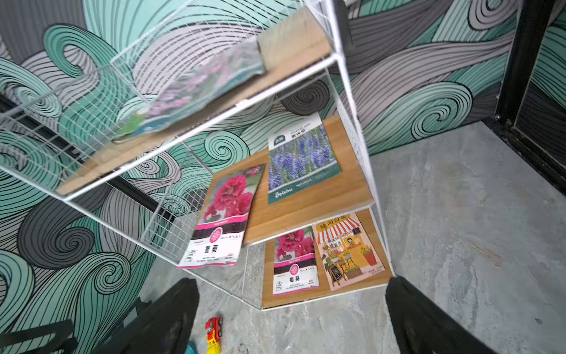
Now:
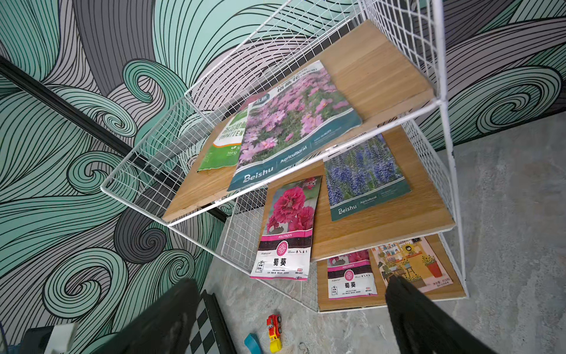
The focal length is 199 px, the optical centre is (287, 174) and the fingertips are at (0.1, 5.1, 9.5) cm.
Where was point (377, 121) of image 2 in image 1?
[283, 73]
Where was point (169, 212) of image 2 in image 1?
[66, 182]
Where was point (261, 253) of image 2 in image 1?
[194, 242]
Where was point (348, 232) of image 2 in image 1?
[281, 214]
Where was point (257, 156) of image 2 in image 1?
[166, 111]
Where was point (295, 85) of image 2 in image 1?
[225, 53]
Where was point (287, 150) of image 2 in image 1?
[195, 103]
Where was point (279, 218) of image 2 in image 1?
[218, 206]
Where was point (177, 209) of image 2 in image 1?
[75, 178]
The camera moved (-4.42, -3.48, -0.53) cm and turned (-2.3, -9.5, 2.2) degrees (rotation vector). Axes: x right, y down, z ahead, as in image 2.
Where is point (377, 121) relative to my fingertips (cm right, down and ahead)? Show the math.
Same point in image 1: (283, 73)
Lens distortion: small
Without the rotation = (283, 73) rotated by (2.3, 9.5, -2.2) degrees = (312, 61)
Parallax in x = 312 - 377 = -65 px
Pixels from centre = 312 - 287 = 25 px
Depth = (focal length * move right - pixels from centre * move ahead) / parallax = (199 * (-4.42) - 25 * (-0.53)) / (-65) = (-879.58 - (-13.25)) / (-65) = -866.33 / (-65) = 13.3 cm
Right of the camera: about 6.0 cm
Down from the camera: about -3.3 cm
From the fingertips = (right, down, depth) - fingertips = (6.0, -3.3, 13.3) - (0.1, 5.1, 9.5) = (5.9, -8.4, 3.8) cm
Would the fingertips close on that exact spot? no
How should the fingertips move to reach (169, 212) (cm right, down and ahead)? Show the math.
Same point in image 1: (66, 182)
Lens distortion: small
Without the rotation = (66, 182) rotated by (2.3, 9.5, -2.2) degrees = (129, 180)
Parallax in x = 129 - 169 = -40 px
Pixels from centre = 129 - 287 = -158 px
Depth = (focal length * move right - pixels from centre * move ahead) / parallax = (199 * (-4.42) - (-158) * (-0.53)) / (-40) = (-879.58 - 83.74) / (-40) = -963.32 / (-40) = 24.1 cm
Right of the camera: about -14.4 cm
Down from the camera: about 4.3 cm
From the fingertips = (right, down, depth) - fingertips = (-14.4, 4.3, 24.1) - (0.1, 5.1, 9.5) = (-14.5, -0.8, 14.6) cm
Would the fingertips close on that exact spot? no
